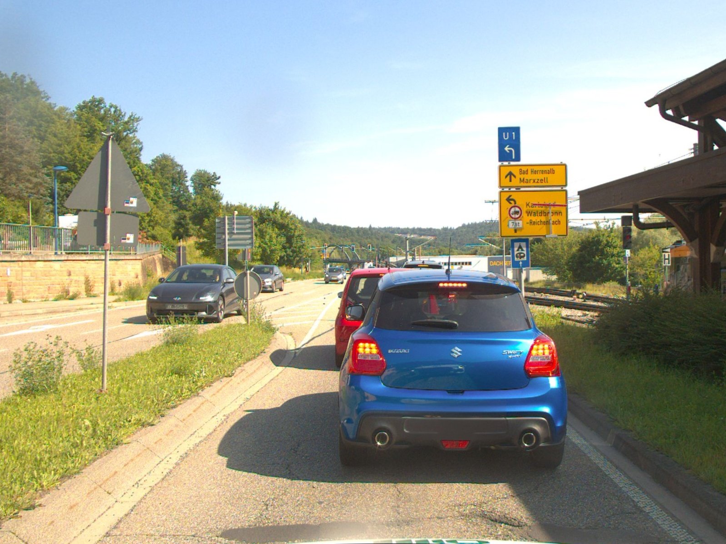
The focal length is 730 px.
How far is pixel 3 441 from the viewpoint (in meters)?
5.55

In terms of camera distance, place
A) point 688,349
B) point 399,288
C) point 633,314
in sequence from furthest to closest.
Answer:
point 633,314 → point 688,349 → point 399,288

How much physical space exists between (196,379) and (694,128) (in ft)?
30.9

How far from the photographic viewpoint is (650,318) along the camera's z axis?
10.5m

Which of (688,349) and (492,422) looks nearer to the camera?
(492,422)

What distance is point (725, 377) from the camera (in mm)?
8580

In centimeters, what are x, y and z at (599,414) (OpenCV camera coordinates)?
(233, 133, 713)

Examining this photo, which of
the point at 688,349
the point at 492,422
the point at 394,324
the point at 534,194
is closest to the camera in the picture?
the point at 492,422

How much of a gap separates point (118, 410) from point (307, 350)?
674 cm

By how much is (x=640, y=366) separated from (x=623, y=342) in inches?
54.5

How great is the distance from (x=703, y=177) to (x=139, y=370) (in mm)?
7886

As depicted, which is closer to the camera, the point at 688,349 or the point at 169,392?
the point at 169,392

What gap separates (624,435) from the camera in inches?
250

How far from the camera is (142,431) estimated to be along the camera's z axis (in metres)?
6.18

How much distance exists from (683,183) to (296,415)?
21.6 ft

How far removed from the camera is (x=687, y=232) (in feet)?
41.9

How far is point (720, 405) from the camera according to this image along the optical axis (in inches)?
276

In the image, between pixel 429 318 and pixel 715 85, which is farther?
pixel 715 85

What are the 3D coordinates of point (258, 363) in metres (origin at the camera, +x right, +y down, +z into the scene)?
(-1.50, 1.25, 10.59)

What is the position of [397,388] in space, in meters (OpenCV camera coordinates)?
(0.25, 0.79, 5.24)

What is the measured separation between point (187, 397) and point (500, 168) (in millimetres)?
13243

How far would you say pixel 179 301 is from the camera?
63.0 ft

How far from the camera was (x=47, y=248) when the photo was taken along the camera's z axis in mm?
27961
